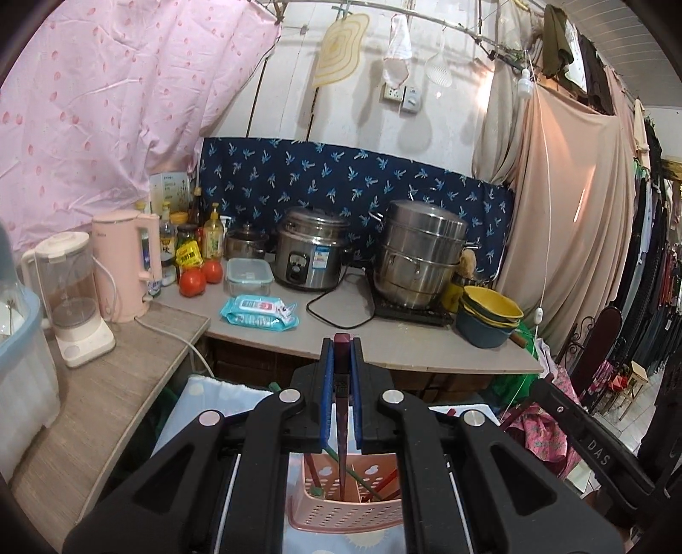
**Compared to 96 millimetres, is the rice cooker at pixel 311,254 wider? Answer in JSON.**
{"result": true}

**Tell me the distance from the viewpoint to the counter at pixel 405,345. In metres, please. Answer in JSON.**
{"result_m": 0.703}

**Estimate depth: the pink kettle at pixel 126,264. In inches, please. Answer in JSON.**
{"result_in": 17.0}

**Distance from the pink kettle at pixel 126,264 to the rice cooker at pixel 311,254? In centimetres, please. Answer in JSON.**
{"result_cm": 54.8}

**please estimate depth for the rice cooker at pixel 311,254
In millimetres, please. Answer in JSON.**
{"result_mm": 827}

